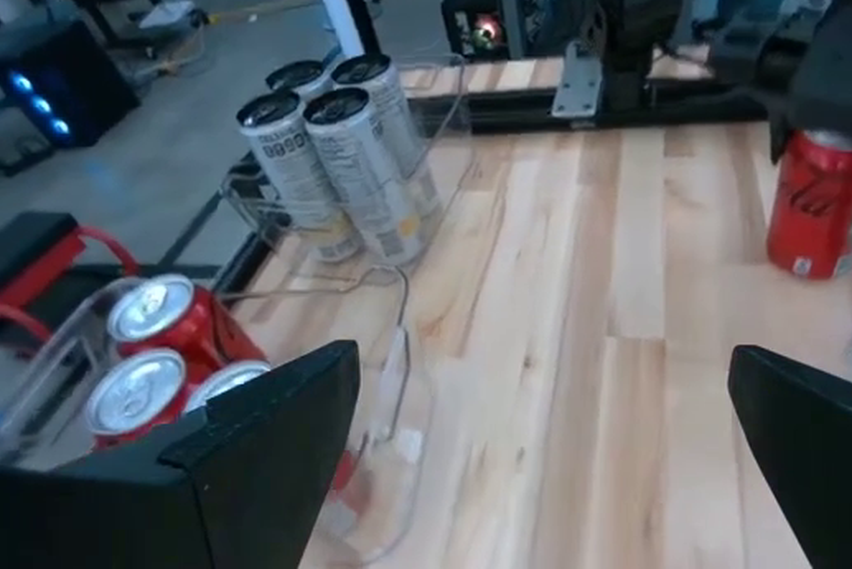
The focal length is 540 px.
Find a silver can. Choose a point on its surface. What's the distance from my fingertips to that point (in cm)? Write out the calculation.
Where the fingertips would meet: pixel (548, 370), depth ≈ 11.0 cm
Silver can: pixel (341, 121), depth ≈ 40.5 cm
Forward = object depth − fingertip depth = 40.5 − 11.0 = 29.5 cm
Right of the fingertips ≈ -13.0 cm
Down from the fingertips ≈ -13.8 cm
Distance = √(forward² + right² + down²) = √(29.5² + (-13.0)² + (-13.8)²) = 35.1 cm
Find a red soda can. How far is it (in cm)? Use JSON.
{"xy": [137, 398], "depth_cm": 28.9}
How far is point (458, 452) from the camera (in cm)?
37.3
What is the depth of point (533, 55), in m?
2.123
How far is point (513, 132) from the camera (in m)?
0.644
